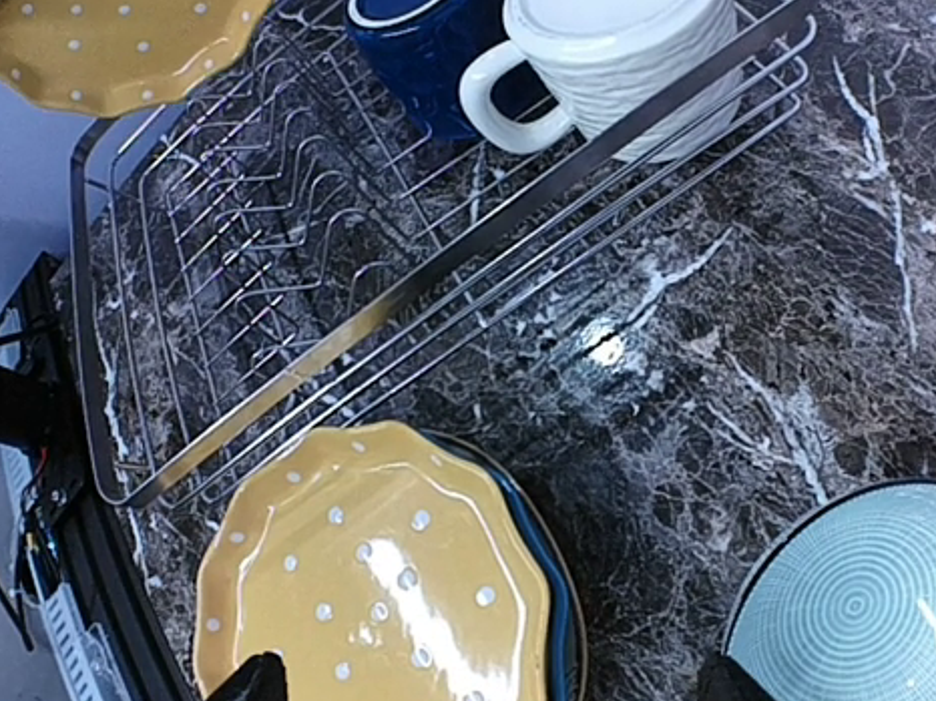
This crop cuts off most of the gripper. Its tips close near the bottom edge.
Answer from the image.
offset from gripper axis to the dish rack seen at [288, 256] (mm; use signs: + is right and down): [-137, 50]
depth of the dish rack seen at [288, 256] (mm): 447
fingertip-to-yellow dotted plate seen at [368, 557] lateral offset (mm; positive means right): -55
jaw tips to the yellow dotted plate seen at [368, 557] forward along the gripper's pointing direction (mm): 163
